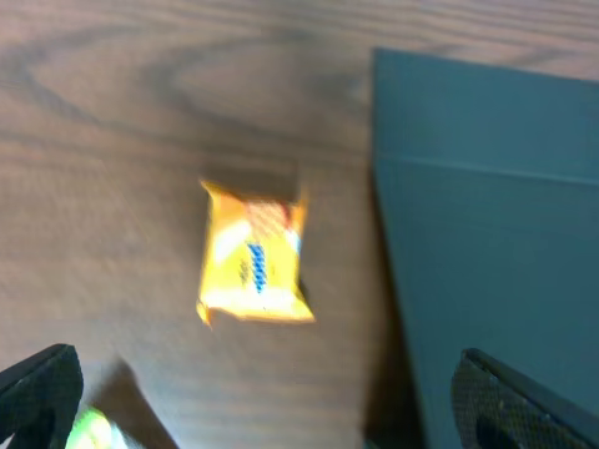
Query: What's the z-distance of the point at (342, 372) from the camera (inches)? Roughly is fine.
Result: Its depth is about 9 in.
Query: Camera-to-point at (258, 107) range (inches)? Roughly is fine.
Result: The point at (258, 107) sits about 10 in away.
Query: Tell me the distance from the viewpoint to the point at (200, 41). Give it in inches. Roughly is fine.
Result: About 10 in.
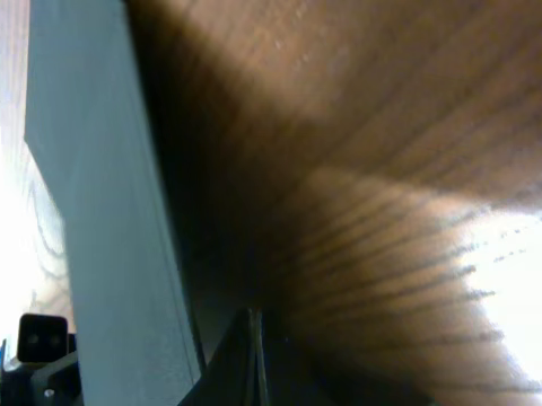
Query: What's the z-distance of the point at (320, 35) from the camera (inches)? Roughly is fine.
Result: Its depth is about 4 in.
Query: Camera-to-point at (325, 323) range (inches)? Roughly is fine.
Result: The point at (325, 323) sits about 6 in away.
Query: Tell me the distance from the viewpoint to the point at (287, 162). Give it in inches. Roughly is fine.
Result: About 5 in.
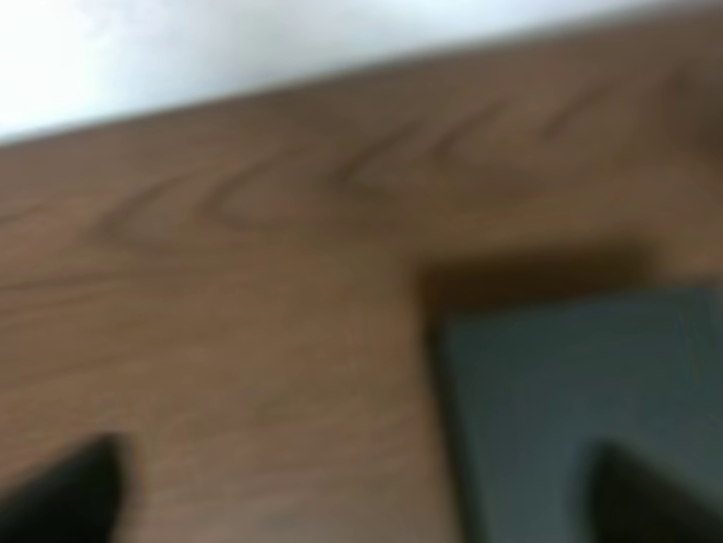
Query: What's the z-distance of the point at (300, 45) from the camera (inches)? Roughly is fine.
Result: Its depth is about 19 in.
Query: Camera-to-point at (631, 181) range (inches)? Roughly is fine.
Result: The point at (631, 181) sits about 20 in away.
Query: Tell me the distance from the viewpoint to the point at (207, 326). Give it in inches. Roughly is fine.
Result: About 17 in.
